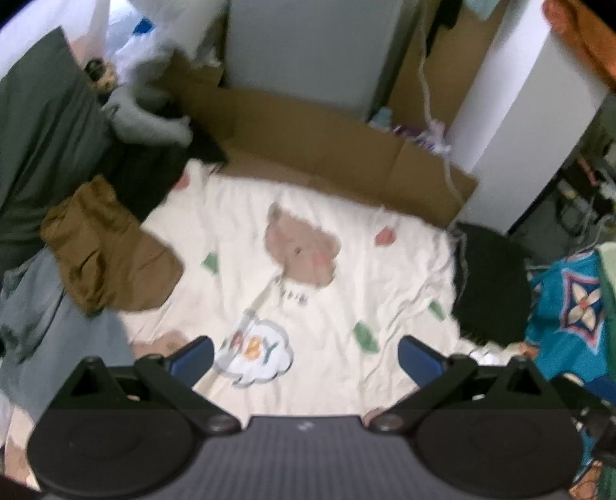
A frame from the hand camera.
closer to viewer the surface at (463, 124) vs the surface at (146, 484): the surface at (146, 484)
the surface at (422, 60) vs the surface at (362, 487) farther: the surface at (422, 60)
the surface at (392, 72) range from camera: 69 centimeters
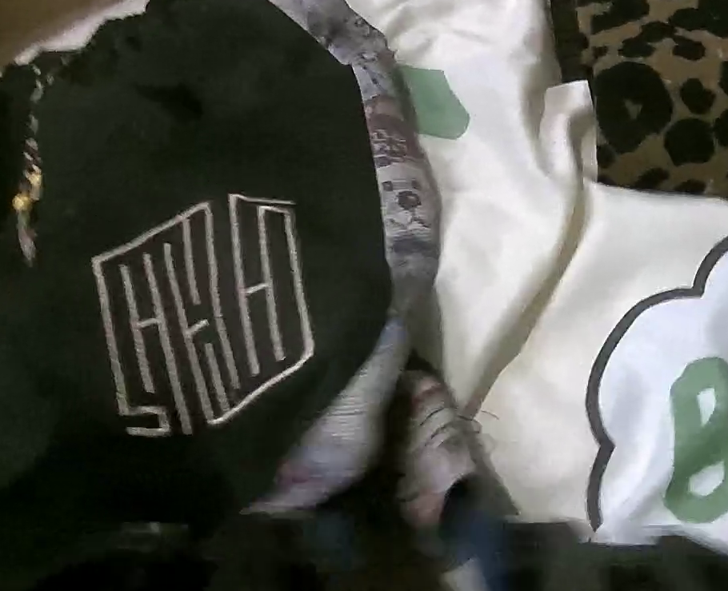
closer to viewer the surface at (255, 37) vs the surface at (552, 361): the surface at (552, 361)
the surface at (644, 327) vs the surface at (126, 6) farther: the surface at (126, 6)
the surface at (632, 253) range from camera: 18 centimeters
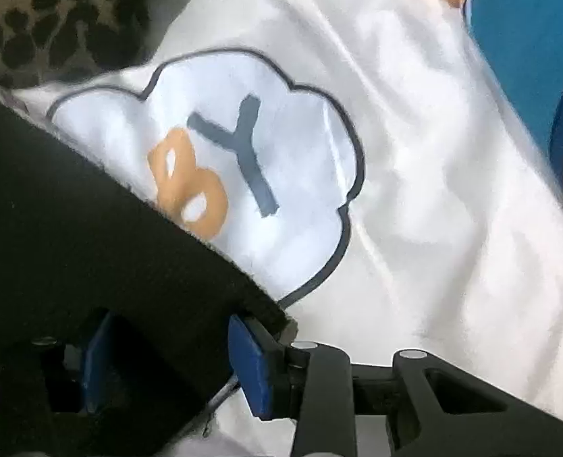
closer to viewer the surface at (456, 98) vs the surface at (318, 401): the surface at (318, 401)
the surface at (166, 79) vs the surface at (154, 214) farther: the surface at (166, 79)
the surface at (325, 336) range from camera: 18 centimeters
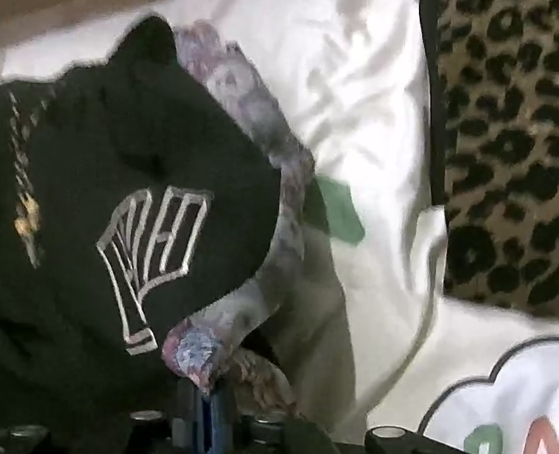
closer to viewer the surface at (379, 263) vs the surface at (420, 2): the surface at (379, 263)
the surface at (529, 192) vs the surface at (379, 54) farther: the surface at (379, 54)
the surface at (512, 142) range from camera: 28 centimeters
